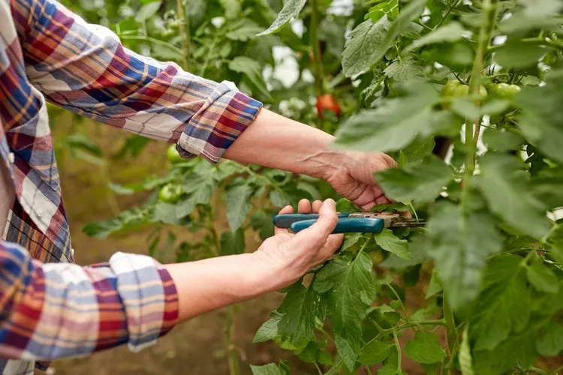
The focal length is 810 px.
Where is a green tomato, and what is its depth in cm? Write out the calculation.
Location: (459, 91)
Endpoints: (441, 92), (486, 91)
Size in the image = √((486 - 441)² + (92 - 91)²) = 45 px
True size ≈ 5.5 cm
Depth = focal length × true size / size in the image = 810 × 5.5 / 45 = 99.0 cm
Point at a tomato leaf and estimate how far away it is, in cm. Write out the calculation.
Location: (394, 122)
Endpoints: (334, 143), (448, 113)
Size in the image = √((448 - 334)² + (143 - 113)²) = 118 px
True size ≈ 12.1 cm
Depth = focal length × true size / size in the image = 810 × 12.1 / 118 = 83.1 cm
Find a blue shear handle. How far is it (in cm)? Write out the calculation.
Location: (347, 225)
Endpoints: (290, 226), (384, 225)
Size in the image = √((384 - 290)² + (226 - 225)²) = 94 px
True size ≈ 12.4 cm
Depth = focal length × true size / size in the image = 810 × 12.4 / 94 = 106.9 cm
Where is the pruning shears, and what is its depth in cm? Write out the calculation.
Location: (348, 221)
Endpoints: (273, 221), (425, 223)
Size in the image = √((425 - 273)² + (223 - 221)²) = 152 px
True size ≈ 20.2 cm
Depth = focal length × true size / size in the image = 810 × 20.2 / 152 = 107.6 cm
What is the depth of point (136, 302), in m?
0.960
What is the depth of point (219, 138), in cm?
121.5
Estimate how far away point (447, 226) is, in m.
0.808
